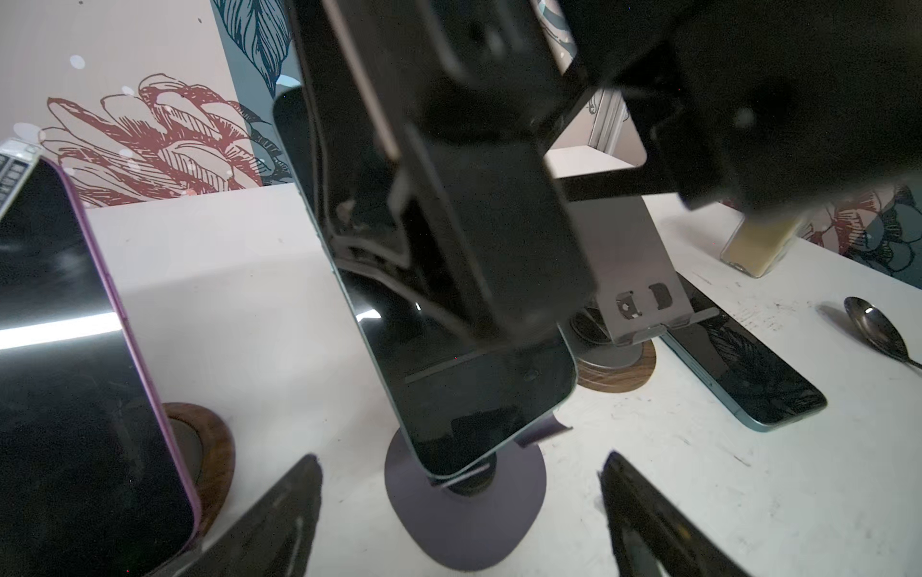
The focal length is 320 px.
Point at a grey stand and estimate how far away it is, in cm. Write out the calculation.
Position in the image: (462, 530)
Opposite edges: (388, 496), (539, 511)
Span in the image = sqrt((539 - 388)^2 + (511 - 496)^2) = 152 px
True span ≈ 7.7 cm
Distance from the camera = focal length * true span / span in the image = 320 * 7.7 / 152 = 16.2 cm
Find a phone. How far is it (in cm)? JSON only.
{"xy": [763, 391], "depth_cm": 22.3}
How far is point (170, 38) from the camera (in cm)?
34.6
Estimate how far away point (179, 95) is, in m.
0.371
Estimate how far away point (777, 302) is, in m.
0.315
